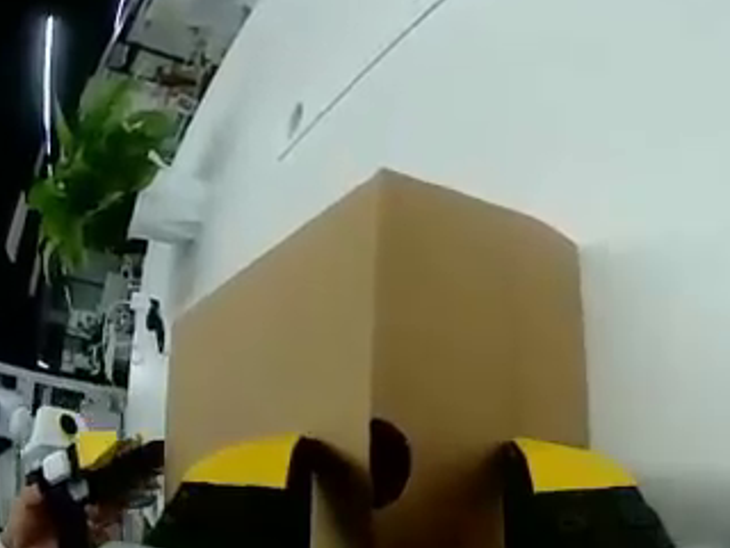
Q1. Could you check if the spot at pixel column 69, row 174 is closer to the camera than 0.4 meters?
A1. no

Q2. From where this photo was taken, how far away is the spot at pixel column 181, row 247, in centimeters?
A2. That's 98.8 centimeters.

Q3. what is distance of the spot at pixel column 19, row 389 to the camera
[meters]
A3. Maybe 2.071 meters.

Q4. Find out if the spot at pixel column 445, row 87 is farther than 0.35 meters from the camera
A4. no

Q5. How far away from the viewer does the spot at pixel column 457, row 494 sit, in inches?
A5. I'd say 4.3 inches.

